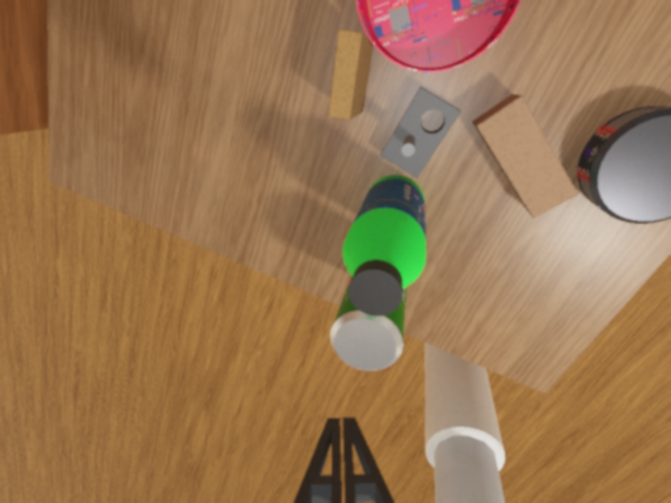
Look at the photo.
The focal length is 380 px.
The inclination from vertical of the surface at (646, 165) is 90 deg.
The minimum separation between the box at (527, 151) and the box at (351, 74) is 9 centimetres.
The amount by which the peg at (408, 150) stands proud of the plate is 5 centimetres.
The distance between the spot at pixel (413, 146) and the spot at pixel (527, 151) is 9 centimetres.
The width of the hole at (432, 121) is 2 centimetres.
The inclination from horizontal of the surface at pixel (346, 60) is 0 deg.
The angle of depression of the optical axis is 63 deg.
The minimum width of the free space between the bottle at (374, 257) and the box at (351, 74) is 6 centimetres.
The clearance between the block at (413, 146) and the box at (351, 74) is 3 centimetres.
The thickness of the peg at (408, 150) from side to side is 1 centimetre.
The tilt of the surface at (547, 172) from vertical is 90 deg.
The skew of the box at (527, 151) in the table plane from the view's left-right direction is 52 deg.
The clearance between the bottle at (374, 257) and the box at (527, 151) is 7 centimetres.
